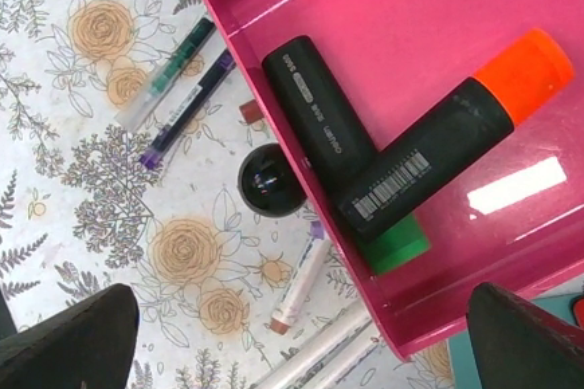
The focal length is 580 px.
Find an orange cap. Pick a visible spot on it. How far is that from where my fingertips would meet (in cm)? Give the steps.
Where the fingertips would meet: at (301, 296), depth: about 14.9 cm
Orange cap: at (526, 74), depth: about 22.1 cm
Forward = object depth - fingertip depth = 22.1 - 14.9 = 7.2 cm
Right of the fingertips: about 8.5 cm
Down from the fingertips: about -7.6 cm
Distance = sqrt(forward^2 + right^2 + down^2) = sqrt(7.2^2 + 8.5^2 + (-7.6)^2) = 13.5 cm
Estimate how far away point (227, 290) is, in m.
0.345
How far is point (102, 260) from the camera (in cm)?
34.3
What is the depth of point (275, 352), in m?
0.343
